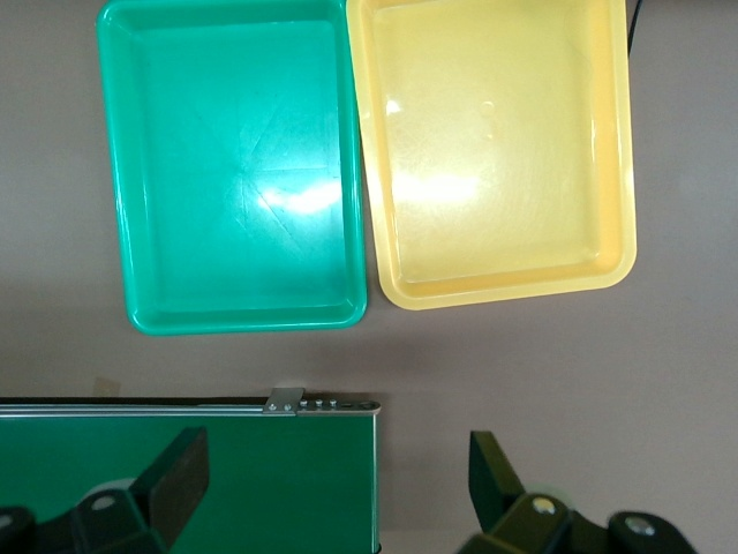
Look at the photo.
<question>Depth to pixel (443, 287), please.
(A) 19 in
(B) 10 in</question>
<answer>A</answer>
<question>How far is pixel (570, 102) located from pixel (180, 323)?
(A) 53 in
(B) 91 in
(C) 31 in
(D) 19 in</question>
<answer>D</answer>
<question>I'm checking: pixel (326, 73) further than 9 in from the camera?
(A) Yes
(B) No</question>
<answer>A</answer>
<question>What's the distance from my viewpoint to pixel (570, 102)?
(A) 28 in
(B) 18 in</question>
<answer>B</answer>
